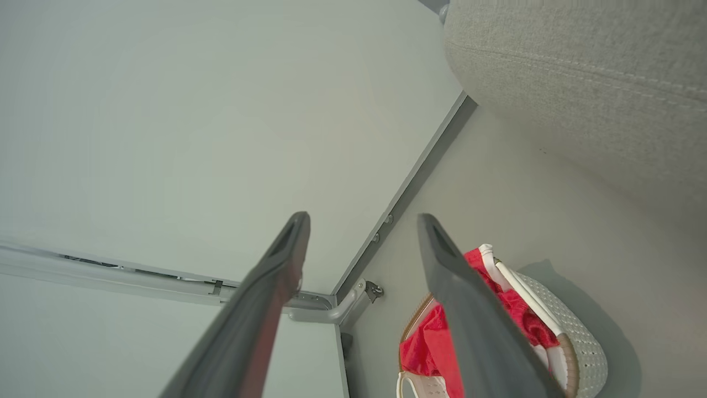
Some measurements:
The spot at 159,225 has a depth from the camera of 75 cm.
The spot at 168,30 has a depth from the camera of 51 cm.
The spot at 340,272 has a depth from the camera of 98 cm.
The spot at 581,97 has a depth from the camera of 19 cm.
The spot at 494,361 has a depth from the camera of 6 cm.
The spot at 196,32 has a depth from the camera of 52 cm.
